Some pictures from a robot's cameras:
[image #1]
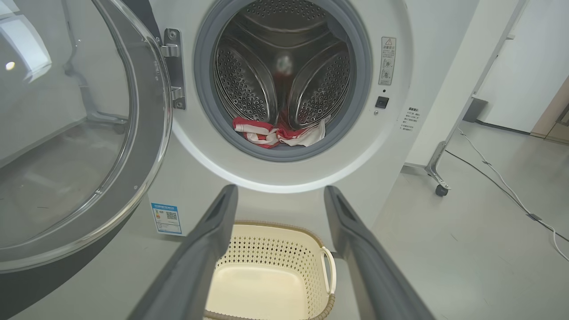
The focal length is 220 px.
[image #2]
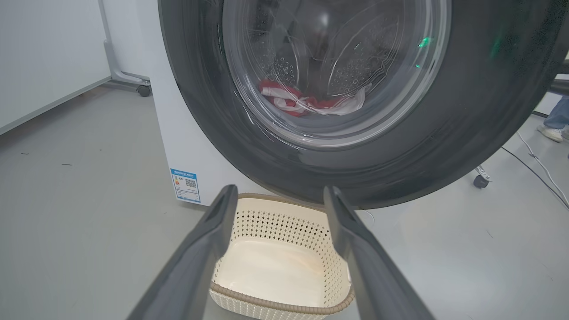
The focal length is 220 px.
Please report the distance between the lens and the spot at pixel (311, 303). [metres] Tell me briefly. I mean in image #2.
Roughly 0.48 m from the viewpoint.
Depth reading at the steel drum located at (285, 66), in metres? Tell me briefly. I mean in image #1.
Maybe 0.47 m.
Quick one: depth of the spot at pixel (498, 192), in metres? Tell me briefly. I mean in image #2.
0.99 m.
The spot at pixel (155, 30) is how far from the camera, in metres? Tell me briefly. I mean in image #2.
Somewhere near 0.35 m.
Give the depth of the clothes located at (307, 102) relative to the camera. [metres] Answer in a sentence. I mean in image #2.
It's about 0.47 m away.
